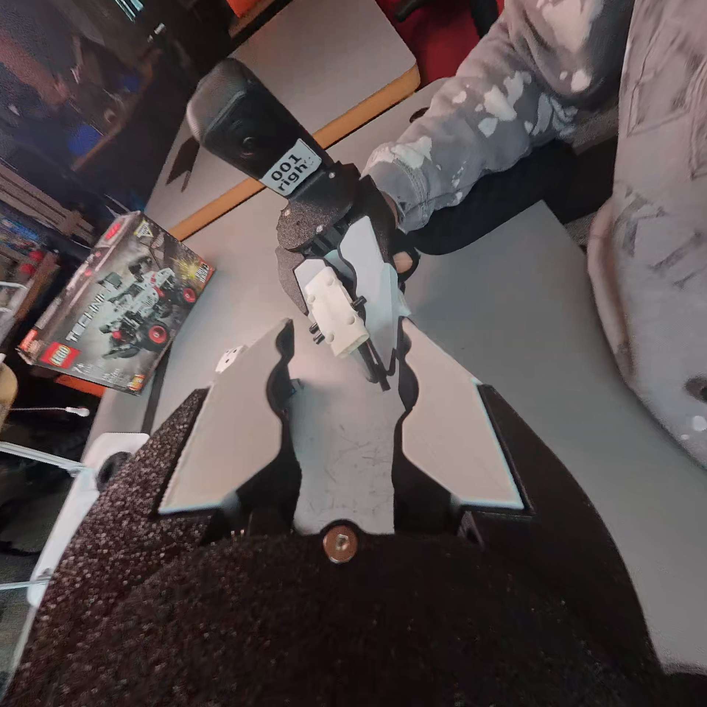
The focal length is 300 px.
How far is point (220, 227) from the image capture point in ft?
2.11

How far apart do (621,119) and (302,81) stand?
2.542 feet

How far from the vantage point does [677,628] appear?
0.517ft

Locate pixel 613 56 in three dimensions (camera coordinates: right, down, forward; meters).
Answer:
(0.203, -0.232, 0.232)

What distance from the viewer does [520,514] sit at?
6.1cm

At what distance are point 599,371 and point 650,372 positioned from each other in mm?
36

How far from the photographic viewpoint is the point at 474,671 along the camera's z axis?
0.04 metres

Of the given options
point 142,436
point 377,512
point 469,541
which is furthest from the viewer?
point 142,436

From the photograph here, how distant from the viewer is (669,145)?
0.531ft

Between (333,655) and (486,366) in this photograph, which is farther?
(486,366)

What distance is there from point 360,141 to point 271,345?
1.831ft

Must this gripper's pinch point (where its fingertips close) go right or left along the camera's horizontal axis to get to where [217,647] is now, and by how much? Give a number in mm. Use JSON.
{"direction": "left", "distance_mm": 19}

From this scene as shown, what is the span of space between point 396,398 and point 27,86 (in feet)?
13.02

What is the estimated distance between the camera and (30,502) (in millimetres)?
1836

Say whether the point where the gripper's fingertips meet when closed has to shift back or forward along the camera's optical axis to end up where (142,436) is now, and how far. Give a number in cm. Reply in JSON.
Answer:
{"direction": "forward", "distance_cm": 29.1}

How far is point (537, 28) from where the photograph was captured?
24.5 cm

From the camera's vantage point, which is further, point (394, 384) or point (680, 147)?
point (394, 384)

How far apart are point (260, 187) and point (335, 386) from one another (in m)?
0.52

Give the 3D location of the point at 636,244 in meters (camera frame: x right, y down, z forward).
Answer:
(0.186, -0.072, 0.196)

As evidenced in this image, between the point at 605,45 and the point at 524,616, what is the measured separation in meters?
0.37

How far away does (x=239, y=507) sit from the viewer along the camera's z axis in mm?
62

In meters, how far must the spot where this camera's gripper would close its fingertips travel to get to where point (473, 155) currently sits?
0.25

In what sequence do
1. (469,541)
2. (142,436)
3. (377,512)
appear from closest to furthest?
(469,541), (377,512), (142,436)

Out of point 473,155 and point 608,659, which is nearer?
point 608,659

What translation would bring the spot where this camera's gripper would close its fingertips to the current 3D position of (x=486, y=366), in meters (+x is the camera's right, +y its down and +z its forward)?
(0.118, 0.026, 0.110)

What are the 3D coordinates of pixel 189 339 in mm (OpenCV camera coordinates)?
(-282, -24, 509)

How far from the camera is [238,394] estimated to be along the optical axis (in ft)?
0.29
